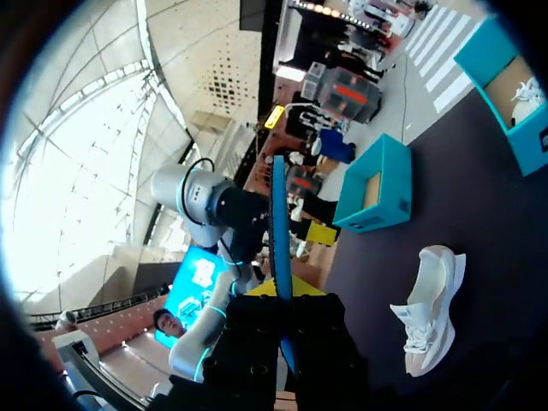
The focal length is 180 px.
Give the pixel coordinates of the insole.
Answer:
[277, 223]

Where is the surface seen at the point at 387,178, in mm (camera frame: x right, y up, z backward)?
(317, 101, -496)

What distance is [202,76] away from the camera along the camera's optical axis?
449.6cm

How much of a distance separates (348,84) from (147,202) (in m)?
6.110

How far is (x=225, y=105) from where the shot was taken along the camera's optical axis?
579.5 centimetres

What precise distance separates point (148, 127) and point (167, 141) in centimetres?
95.5

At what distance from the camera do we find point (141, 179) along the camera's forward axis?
157.98 inches

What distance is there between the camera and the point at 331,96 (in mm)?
2774

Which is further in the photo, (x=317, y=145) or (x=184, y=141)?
(x=184, y=141)

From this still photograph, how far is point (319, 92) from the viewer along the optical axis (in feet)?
9.483

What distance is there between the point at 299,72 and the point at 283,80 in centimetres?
80.2

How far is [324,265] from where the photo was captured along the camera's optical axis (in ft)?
9.968

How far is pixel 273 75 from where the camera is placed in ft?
17.493

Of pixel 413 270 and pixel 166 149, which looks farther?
pixel 166 149

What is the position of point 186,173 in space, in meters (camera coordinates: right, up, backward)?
(-0.185, 0.069, -0.293)

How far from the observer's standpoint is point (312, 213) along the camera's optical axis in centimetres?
203.0

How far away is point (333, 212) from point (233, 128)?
6001 mm

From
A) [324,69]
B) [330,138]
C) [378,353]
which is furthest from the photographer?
[330,138]
